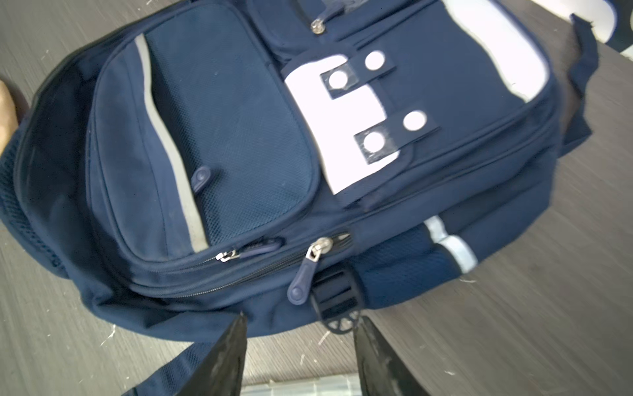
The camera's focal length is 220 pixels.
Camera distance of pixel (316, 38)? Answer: 20.1 cm
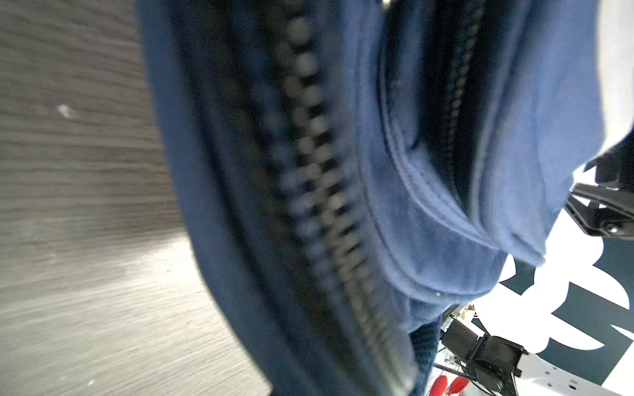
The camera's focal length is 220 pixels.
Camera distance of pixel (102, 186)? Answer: 7.7 cm
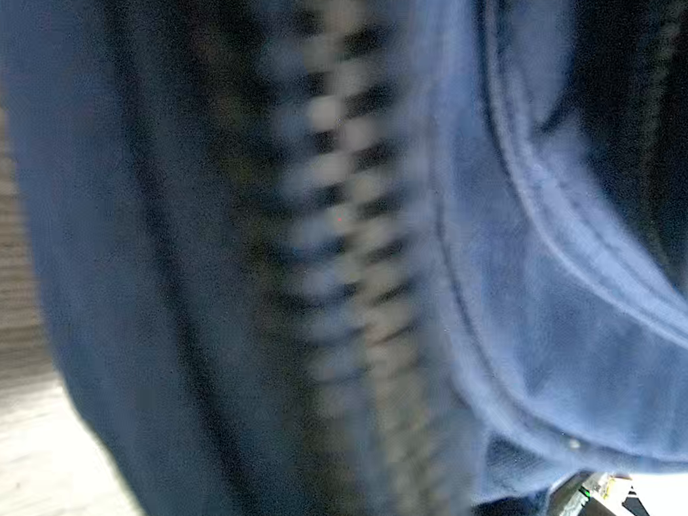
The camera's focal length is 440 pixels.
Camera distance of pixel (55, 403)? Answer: 9.2 cm
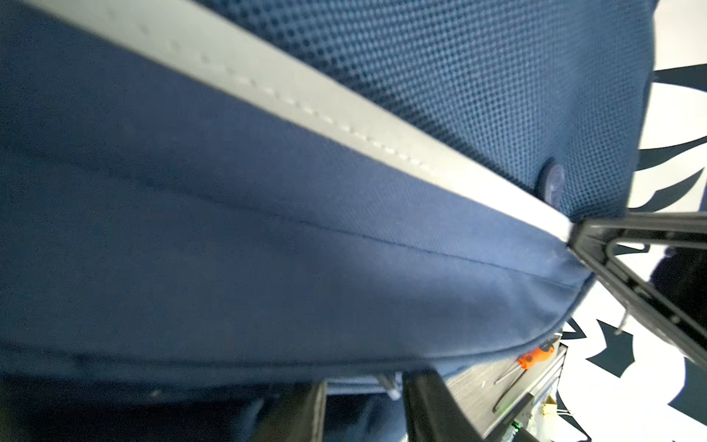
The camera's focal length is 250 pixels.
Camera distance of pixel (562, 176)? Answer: 10.5 cm
